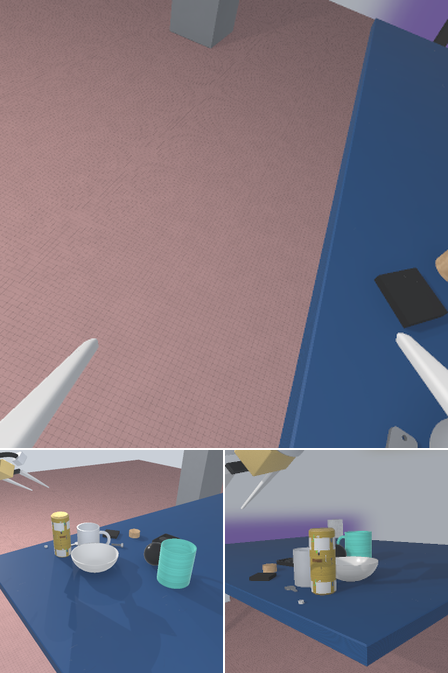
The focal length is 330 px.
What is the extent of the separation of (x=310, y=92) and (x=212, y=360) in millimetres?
1808

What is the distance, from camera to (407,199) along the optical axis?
1.425ft

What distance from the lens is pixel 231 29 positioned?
7.983ft

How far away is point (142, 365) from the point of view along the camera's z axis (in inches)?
34.88

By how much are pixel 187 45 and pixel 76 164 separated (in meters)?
1.286

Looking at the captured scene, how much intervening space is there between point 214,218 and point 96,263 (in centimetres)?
43.4

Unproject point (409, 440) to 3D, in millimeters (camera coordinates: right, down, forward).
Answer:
(137, 159, 236)

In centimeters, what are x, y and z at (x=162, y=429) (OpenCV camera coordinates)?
(-14.4, 48.6, 80.5)

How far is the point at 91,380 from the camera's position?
2.765ft

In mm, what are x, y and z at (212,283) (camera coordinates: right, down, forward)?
(-35, 190, 1084)

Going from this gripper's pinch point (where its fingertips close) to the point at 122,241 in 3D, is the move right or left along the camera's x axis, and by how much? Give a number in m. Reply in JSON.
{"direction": "left", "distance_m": 0.337}

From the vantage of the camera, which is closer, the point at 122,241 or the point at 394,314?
the point at 394,314

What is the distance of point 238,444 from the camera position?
811mm

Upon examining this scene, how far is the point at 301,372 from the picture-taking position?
0.266 metres

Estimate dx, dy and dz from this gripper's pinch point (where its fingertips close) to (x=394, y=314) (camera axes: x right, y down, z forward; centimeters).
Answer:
(15.7, 5.4, 21.6)

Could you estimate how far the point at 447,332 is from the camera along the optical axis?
308mm

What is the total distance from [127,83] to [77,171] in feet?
2.238

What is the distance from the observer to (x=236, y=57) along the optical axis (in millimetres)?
2205

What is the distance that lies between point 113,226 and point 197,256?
296 mm

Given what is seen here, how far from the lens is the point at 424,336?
0.983 feet

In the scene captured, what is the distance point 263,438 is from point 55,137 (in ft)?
4.182
